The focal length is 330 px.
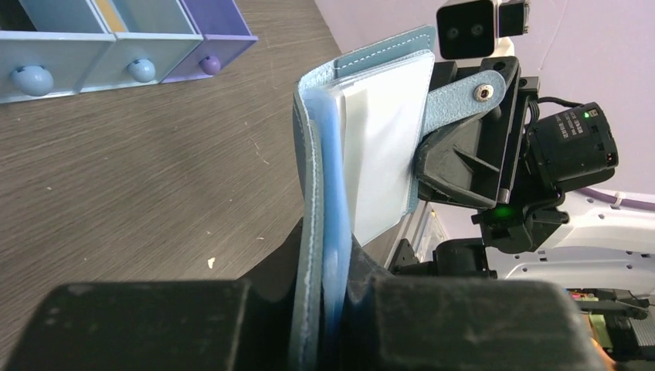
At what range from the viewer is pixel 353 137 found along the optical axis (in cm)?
13.5

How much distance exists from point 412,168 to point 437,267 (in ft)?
1.16

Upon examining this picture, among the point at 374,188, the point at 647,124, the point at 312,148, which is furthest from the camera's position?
the point at 647,124

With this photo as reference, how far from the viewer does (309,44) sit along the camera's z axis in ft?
1.93

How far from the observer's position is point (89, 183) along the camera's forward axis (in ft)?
0.79

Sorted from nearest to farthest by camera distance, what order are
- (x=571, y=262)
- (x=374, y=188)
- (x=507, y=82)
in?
(x=374, y=188), (x=507, y=82), (x=571, y=262)

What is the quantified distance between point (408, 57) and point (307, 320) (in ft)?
0.37

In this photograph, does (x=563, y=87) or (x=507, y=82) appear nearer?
(x=507, y=82)

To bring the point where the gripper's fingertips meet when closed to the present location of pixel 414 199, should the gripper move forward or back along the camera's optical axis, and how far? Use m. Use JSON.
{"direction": "forward", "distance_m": 0.042}

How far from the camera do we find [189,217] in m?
0.30

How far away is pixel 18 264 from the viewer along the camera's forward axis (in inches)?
7.76

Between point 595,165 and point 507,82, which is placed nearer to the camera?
point 507,82

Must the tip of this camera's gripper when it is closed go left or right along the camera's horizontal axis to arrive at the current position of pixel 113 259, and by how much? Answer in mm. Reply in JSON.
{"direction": "left", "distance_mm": 151}

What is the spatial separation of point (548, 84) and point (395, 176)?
58.1 centimetres

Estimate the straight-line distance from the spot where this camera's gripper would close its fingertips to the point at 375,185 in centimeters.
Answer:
3.4

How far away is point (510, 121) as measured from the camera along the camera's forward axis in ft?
0.69

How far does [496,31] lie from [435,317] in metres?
0.27

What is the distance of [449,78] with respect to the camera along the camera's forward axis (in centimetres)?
22.4

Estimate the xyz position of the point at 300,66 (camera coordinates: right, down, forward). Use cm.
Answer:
(-4.3, -19.5, 54.0)

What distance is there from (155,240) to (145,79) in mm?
129

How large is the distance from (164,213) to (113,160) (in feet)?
0.18

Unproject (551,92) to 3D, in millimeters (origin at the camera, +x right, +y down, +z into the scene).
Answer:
(402, -168, 591)

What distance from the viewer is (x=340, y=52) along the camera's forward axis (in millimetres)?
683

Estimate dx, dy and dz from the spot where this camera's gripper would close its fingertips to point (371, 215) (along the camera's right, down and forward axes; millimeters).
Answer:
(25, -4, 21)

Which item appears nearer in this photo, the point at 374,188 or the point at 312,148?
the point at 312,148

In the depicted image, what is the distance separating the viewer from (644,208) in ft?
1.08

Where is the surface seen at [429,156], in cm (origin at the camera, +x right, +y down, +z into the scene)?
(5.0, -1.5, 16.5)
